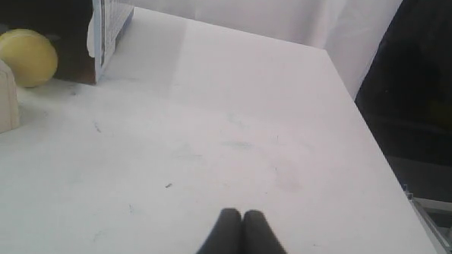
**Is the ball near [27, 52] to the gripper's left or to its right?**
left

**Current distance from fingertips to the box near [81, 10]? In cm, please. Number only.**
35.8

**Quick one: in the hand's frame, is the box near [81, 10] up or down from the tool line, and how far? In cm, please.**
5.9 up

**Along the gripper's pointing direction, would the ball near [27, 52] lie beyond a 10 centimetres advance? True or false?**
True

